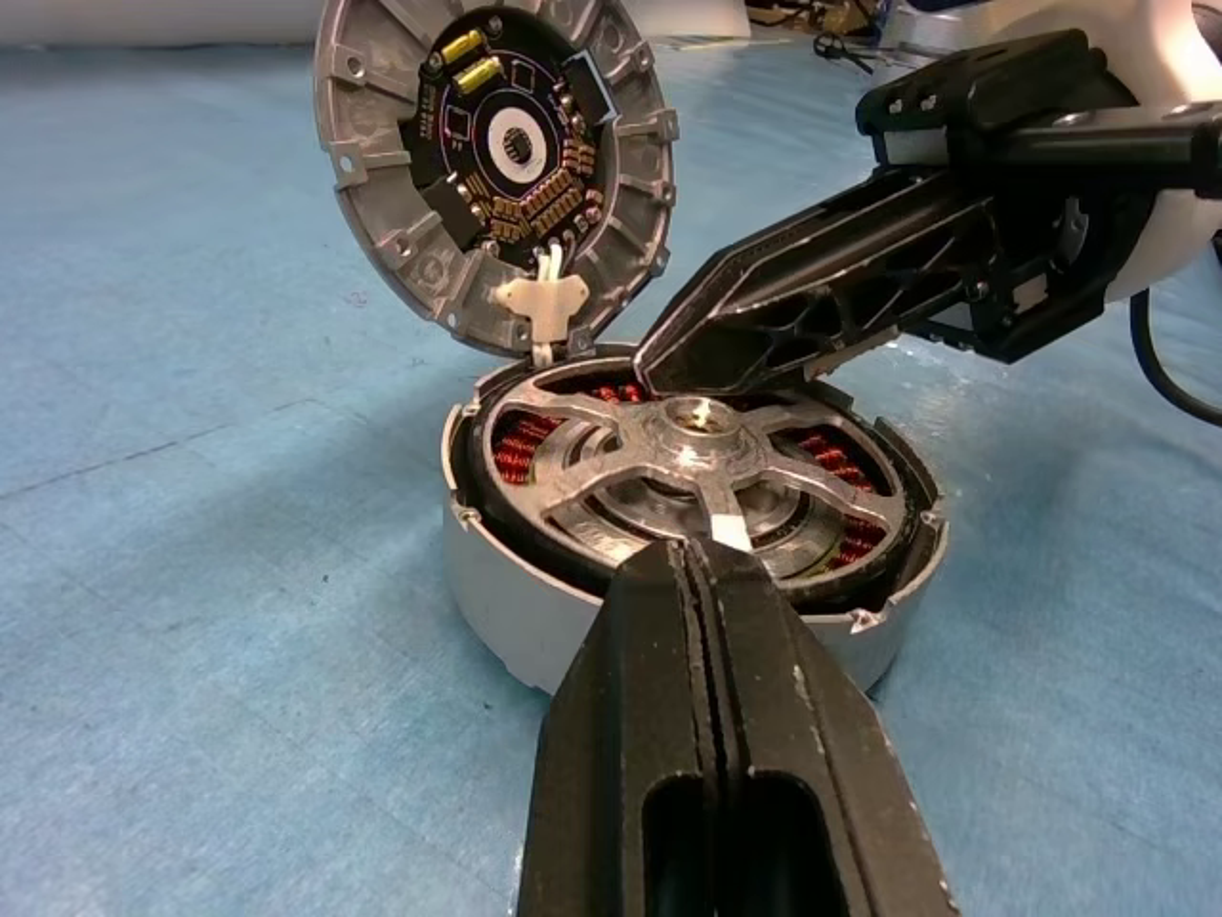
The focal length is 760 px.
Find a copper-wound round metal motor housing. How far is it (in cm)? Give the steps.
Location: (575, 469)
Endpoints: (446, 519), (940, 516)
Apparent size = sqrt((940 - 446)^2 + (519 - 516)^2) = 494 px
True size ≈ 8.5 cm
Depth = focal length * true size / apparent size = 760 * 8.5 / 494 = 13.1 cm
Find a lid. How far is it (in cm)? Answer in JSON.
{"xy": [493, 134], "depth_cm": 15.9}
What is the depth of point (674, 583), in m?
0.088
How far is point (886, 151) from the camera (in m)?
0.166
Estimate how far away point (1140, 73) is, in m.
0.145
